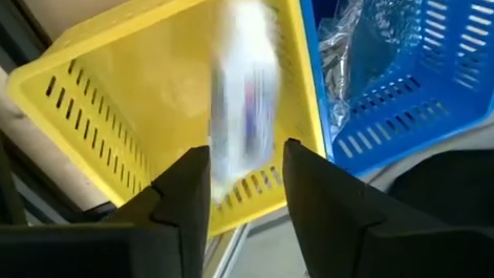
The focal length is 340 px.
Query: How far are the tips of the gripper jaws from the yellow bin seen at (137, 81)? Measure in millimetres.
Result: Estimated at 110 mm.
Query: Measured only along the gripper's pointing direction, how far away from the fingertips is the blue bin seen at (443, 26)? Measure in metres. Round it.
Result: Around 0.12 m forward.
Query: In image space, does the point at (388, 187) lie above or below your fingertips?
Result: In the 2D image, the point at (388, 187) is below the fingertips.
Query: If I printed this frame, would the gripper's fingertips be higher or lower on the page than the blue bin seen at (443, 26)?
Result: The gripper's fingertips are lower in the frame.
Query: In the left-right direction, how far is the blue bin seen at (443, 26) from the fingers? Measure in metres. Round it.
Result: Looks like 0.13 m right.
